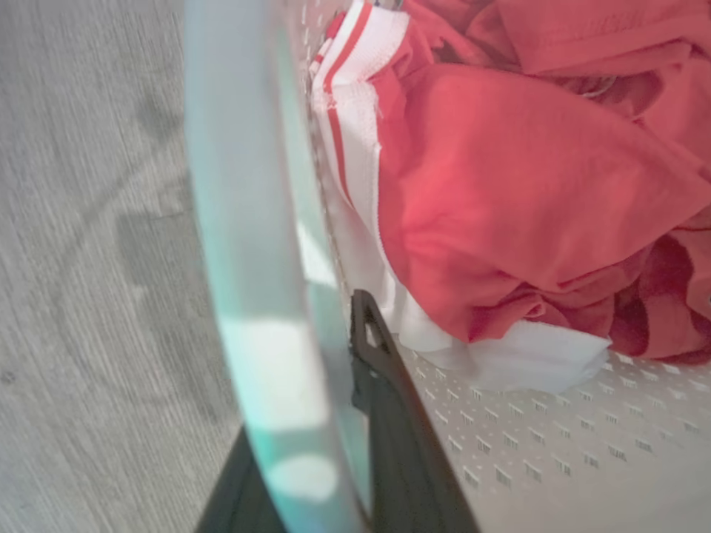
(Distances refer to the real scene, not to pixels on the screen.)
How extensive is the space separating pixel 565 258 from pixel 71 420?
31.9 cm

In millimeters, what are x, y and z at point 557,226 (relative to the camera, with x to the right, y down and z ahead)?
(77, -15, 139)

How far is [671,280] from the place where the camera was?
16.7 centimetres

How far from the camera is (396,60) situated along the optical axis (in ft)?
0.41

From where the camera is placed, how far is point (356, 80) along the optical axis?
4.77 inches

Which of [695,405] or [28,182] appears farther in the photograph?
[28,182]

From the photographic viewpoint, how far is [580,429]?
6.11 inches

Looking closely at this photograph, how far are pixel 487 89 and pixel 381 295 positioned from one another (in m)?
0.09

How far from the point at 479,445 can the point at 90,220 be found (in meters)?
0.24

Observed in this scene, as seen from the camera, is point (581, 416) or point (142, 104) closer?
point (581, 416)

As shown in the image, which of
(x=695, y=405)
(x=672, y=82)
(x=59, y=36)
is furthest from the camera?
(x=59, y=36)

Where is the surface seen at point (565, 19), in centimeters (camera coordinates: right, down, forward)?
(6.8, -8.0, 11.3)

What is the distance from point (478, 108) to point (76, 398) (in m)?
0.30

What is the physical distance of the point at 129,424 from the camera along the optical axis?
0.824 ft

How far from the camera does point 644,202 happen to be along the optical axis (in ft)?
0.44

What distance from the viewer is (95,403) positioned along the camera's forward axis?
0.24 meters

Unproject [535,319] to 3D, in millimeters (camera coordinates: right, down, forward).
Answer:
(81, 24, 165)

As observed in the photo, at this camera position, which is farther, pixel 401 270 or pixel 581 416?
pixel 581 416

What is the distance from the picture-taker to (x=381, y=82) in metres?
0.12

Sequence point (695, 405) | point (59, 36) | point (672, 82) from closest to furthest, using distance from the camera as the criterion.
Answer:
point (672, 82) → point (695, 405) → point (59, 36)

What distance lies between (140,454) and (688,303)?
1.131 feet

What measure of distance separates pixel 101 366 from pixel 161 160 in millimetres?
144

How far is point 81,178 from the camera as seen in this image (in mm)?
207
